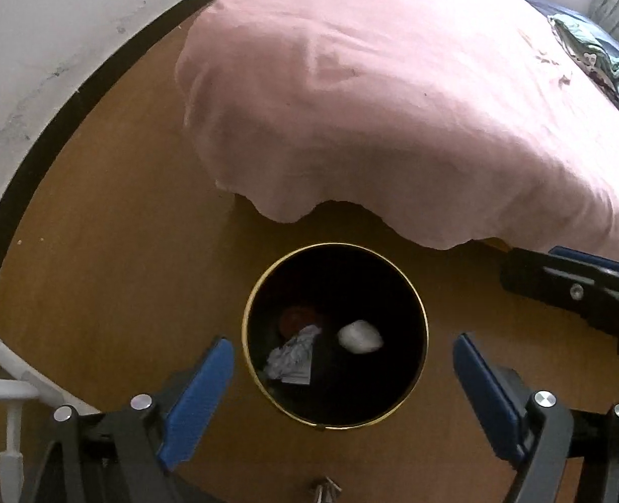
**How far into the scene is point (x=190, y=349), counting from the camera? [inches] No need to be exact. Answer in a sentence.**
Point (x=190, y=349) appears at a camera distance of 21 inches.

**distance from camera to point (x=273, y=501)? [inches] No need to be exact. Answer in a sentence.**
Point (x=273, y=501) sits 18 inches from the camera.

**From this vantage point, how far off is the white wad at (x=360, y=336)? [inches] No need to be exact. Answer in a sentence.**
The distance from the camera to the white wad at (x=360, y=336) is 20 inches.

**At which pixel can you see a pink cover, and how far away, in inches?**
(x=414, y=94), 12 inches

